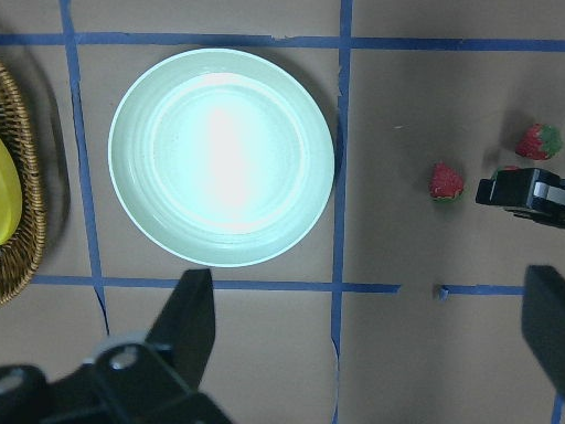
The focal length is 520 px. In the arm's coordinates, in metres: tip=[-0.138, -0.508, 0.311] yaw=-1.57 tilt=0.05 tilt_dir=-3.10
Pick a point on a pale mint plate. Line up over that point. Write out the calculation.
Pale mint plate: pixel (222, 148)
Going straight down, the gripper lands at: (349, 112)
Gap right in the picture ≈ -0.115 m
Gap up in the picture ≈ -0.030 m
Picture right, in the arm's axes = (cos(yaw), sin(yaw)) = (cos(-1.57), sin(-1.57)) = (0.001, -1.000)
Picture up, in the arm's axes = (-sin(yaw), cos(yaw)) = (1.000, 0.001)
Move = gap right * picture right + gap up * picture up = -0.115 * (0.001, -1.000) + (-0.030) * (1.000, 0.001) = (-0.030, 0.115) m
Target = tip + move = (-0.138, -0.508) + (-0.030, 0.115) = (-0.168, -0.393) m
Distance to move = sqrt((-0.030)^2 + 0.115^2) = 0.119 m
Lined up before moving (within 0.02 m)? 0.119 >= 0.02, so no
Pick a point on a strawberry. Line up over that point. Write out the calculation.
Strawberry: pixel (540, 142)
Going straight down, the gripper lands at: (349, 112)
Gap right in the picture ≈ 0.160 m
Gap up in the picture ≈ -0.024 m
Picture right, in the arm's axes = (cos(yaw), sin(yaw)) = (cos(-1.57), sin(-1.57)) = (0.001, -1.000)
Picture up, in the arm's axes = (-sin(yaw), cos(yaw)) = (1.000, 0.001)
Move = gap right * picture right + gap up * picture up = 0.160 * (0.001, -1.000) + (-0.024) * (1.000, 0.001) = (-0.024, -0.160) m
Target = tip + move = (-0.138, -0.508) + (-0.024, -0.160) = (-0.162, -0.668) m
Distance to move = sqrt((-0.024)^2 + (-0.160)^2) = 0.162 m
Lined up before moving (within 0.02 m)? 0.162 >= 0.02, so no
